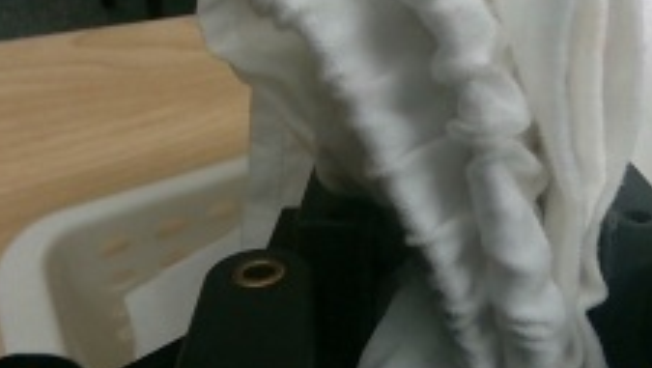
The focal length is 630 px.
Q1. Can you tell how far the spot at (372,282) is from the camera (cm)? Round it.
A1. 8 centimetres.

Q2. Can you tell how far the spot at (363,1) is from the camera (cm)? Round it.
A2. 7 centimetres.

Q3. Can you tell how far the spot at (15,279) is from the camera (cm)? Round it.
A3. 15 centimetres.

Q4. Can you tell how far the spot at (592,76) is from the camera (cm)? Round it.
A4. 6 centimetres.

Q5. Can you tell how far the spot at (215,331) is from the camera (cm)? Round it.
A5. 7 centimetres.

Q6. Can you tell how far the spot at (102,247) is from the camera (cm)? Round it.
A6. 17 centimetres.

